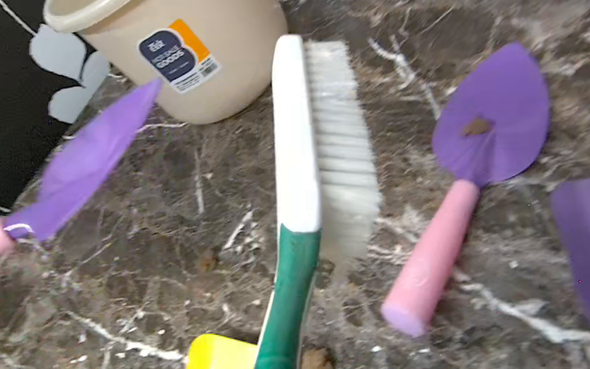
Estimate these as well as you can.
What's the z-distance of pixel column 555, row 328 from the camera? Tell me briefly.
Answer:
Pixel column 555, row 328 sits about 26.5 centimeters away.
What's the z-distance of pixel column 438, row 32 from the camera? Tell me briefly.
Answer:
Pixel column 438, row 32 sits about 41.2 centimeters away.
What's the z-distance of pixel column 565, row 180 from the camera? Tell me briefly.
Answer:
Pixel column 565, row 180 sits about 30.0 centimeters away.
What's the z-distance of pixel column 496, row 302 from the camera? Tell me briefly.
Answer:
Pixel column 496, row 302 sits about 28.3 centimeters away.
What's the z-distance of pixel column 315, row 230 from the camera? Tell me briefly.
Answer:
Pixel column 315, row 230 sits about 11.9 centimeters away.
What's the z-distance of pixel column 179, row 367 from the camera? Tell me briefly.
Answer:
Pixel column 179, row 367 sits about 36.0 centimeters away.
